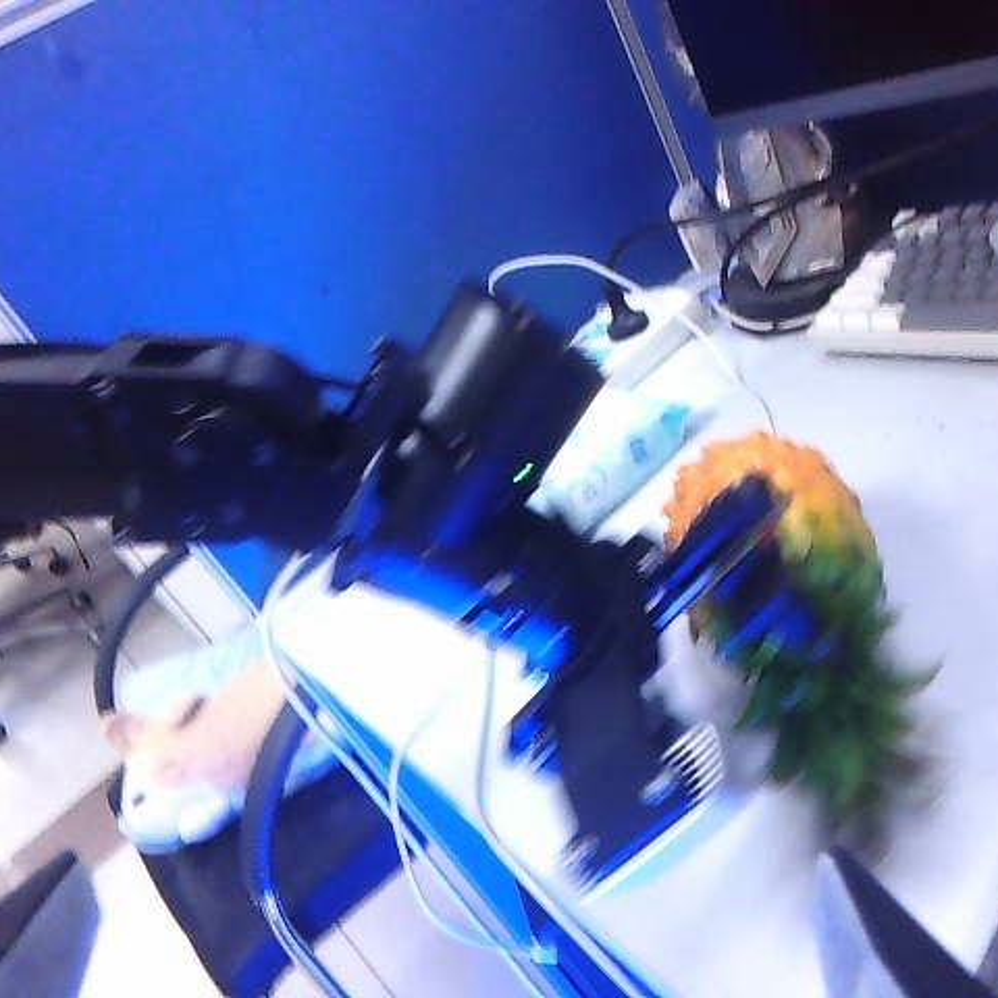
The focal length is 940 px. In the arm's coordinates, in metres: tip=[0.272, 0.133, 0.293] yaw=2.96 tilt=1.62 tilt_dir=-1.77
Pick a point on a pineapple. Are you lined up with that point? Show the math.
Pineapple: at (828, 695)
Spot straight below the gripper: below the image
Offset right in the image ≈ 0.038 m
Offset up in the image ≈ 0.238 m
Image right, in the arm's axes = (cos(yaw), sin(yaw)) = (cos(2.96), sin(2.96)) = (-0.984, 0.181)
Image up, in the arm's axes = (-sin(yaw), cos(yaw)) = (-0.181, -0.984)
Move = offset right × image right + offset up × image up = 0.038 × (-0.984, 0.181) + 0.238 × (-0.181, -0.984) = (-0.080, -0.227) m
Goal = tip + move = (0.272, 0.133) + (-0.080, -0.227) = (0.192, -0.094) m
Distance to move = √((-0.080)² + (-0.227)²) = 0.241 m
Lined up (within 0.02 m)? 0.241 ≥ 0.02, so no
